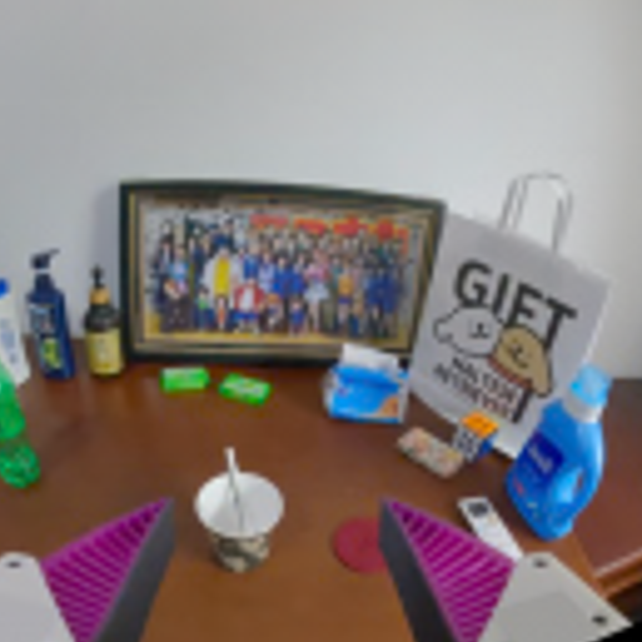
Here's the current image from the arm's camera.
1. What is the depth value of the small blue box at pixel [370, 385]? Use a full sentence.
Seen from the camera, the small blue box at pixel [370, 385] lies at a depth of 73.8 centimetres.
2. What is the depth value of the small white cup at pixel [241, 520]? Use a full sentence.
Seen from the camera, the small white cup at pixel [241, 520] lies at a depth of 46.8 centimetres.
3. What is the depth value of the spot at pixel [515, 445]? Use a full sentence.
Seen from the camera, the spot at pixel [515, 445] lies at a depth of 67.1 centimetres.
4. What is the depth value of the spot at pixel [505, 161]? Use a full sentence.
Seen from the camera, the spot at pixel [505, 161] lies at a depth of 85.3 centimetres.
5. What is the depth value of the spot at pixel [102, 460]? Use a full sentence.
Seen from the camera, the spot at pixel [102, 460] lies at a depth of 56.5 centimetres.
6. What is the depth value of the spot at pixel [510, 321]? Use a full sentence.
Seen from the camera, the spot at pixel [510, 321] lies at a depth of 65.3 centimetres.
